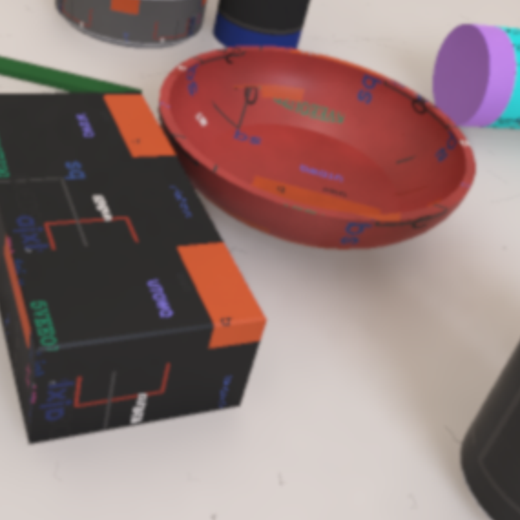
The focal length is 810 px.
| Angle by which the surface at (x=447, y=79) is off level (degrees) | 90 degrees |
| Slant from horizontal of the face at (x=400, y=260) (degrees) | 0 degrees |
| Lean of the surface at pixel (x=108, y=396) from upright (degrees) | 0 degrees |
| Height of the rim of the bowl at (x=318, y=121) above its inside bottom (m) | 0.03 metres |
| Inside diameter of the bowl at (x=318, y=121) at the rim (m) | 0.13 metres |
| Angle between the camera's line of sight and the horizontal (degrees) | 38 degrees |
